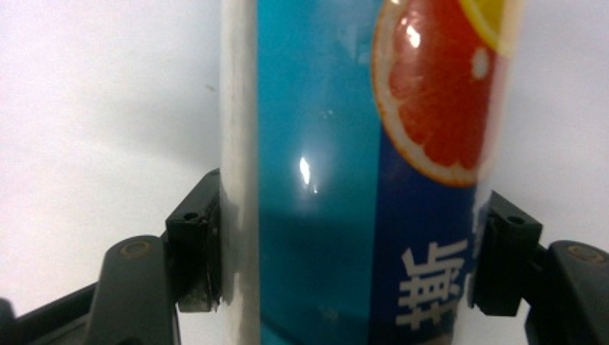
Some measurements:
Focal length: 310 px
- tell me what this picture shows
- a blue and white container with a citrus slice and a white character printed on it sits between two black gripper fingers, over a plain pale surface.
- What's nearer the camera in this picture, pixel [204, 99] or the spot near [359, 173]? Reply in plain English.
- That's the spot near [359, 173].
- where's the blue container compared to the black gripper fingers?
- it's between the two black gripper fingers.
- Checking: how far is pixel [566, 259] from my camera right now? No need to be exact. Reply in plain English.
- Maybe 6 cm.
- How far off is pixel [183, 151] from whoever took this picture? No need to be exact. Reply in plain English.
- Roughly 11 cm from the viewpoint.
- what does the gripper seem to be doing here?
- grasping a container
